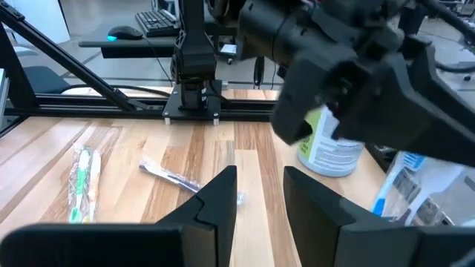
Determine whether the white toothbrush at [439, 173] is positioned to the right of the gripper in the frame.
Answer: Yes.
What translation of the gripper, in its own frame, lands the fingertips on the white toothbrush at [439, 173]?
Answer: 13.4 cm to the right / 3.1 cm down / 5.4 cm forward.
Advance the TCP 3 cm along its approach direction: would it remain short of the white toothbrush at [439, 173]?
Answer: Yes.
